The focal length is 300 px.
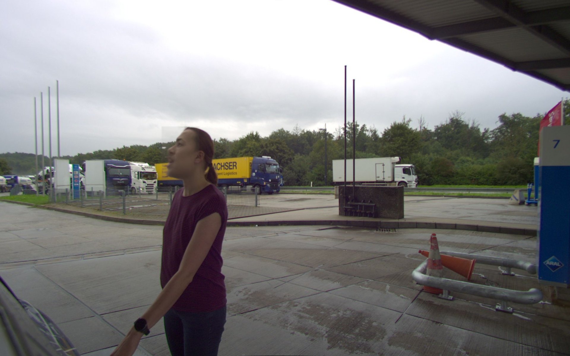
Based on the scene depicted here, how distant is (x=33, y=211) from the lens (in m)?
16.6

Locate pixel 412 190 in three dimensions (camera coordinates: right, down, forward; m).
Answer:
(12.51, 1.24, 28.00)

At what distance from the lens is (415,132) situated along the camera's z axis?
44.1m

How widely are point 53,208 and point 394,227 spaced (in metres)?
18.2

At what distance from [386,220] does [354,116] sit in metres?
3.58

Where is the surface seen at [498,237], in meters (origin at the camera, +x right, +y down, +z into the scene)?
(5.25, 1.42, 7.14)

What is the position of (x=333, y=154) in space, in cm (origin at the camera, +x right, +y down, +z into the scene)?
(865, -365, 4854)

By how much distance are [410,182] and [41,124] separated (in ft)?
127

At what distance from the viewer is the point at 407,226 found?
29.2 feet

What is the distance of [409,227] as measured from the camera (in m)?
8.84

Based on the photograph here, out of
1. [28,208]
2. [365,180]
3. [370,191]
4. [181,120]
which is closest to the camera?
[181,120]

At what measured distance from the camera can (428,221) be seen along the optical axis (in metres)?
8.83

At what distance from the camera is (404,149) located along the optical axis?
4180 cm

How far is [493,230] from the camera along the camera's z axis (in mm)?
7915

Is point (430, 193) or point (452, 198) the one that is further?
point (430, 193)

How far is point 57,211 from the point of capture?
52.6 ft

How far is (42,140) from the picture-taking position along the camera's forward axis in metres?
28.3

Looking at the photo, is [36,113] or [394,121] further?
[394,121]

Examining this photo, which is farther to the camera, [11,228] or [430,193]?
[430,193]

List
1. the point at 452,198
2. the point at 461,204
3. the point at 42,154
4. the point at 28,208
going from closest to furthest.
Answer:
the point at 461,204
the point at 28,208
the point at 452,198
the point at 42,154

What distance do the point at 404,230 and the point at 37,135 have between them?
35957 mm

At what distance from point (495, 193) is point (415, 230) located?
19.1 meters

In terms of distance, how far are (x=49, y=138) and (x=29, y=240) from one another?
2404 centimetres
